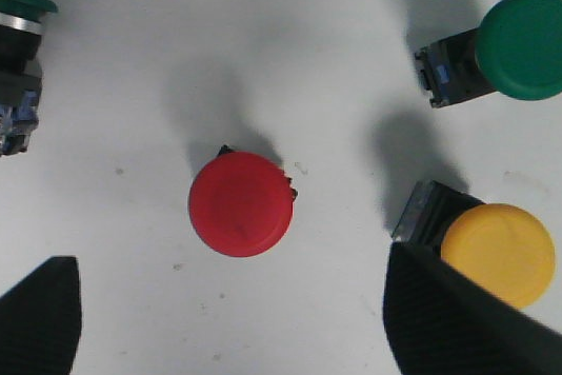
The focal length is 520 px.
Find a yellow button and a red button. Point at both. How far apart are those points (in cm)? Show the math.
Yellow button: at (496, 243), depth ≈ 18.3 cm
Red button: at (241, 199), depth ≈ 19.3 cm
Gap in the image plane ≈ 9.1 cm
Depth gap = 19.3 − 18.3 = 1.0 cm
Total distance = √(gap in the image plane² + depth gap²) = √(9.1² + 1.0²) = 9.2 cm
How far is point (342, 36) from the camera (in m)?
0.26
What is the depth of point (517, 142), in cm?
25.7
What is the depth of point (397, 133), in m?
0.26
